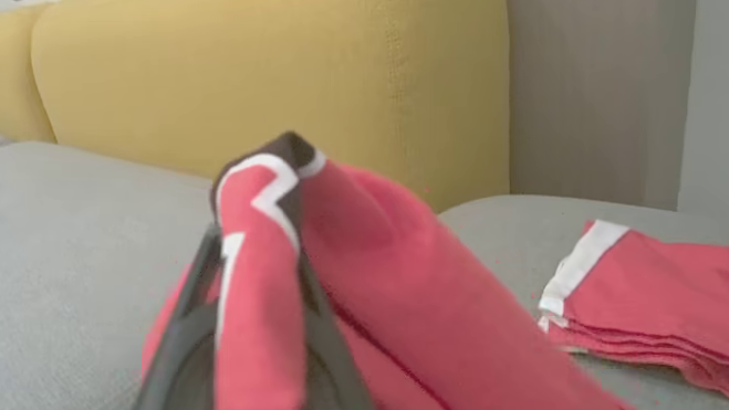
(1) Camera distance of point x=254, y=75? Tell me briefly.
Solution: Roughly 0.776 m from the viewpoint.
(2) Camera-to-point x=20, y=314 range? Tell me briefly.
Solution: The depth is 0.521 m.
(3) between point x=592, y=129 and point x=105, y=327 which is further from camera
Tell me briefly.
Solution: It's point x=592, y=129.
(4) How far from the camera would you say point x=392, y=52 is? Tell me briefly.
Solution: Somewhere near 0.659 m.
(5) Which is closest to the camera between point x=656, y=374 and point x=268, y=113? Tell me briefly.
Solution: I'd say point x=656, y=374.
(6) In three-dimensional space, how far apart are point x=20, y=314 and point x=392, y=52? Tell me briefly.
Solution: Somewhere around 0.516 m.
